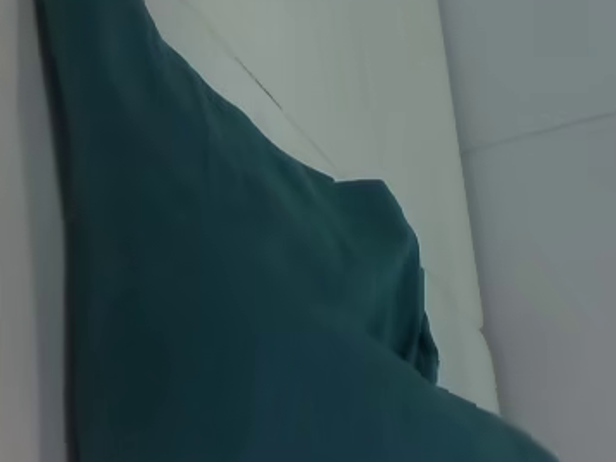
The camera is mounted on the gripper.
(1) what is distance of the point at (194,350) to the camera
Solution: The depth is 0.336 meters.
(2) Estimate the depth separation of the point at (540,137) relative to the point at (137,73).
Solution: 0.633 meters, approximately.
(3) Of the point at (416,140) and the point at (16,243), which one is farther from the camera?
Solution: The point at (416,140), by depth.
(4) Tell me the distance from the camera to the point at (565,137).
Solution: That's 0.992 meters.
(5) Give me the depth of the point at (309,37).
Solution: 0.656 meters, roughly.
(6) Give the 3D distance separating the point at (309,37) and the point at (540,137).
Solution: Roughly 0.413 meters in a straight line.
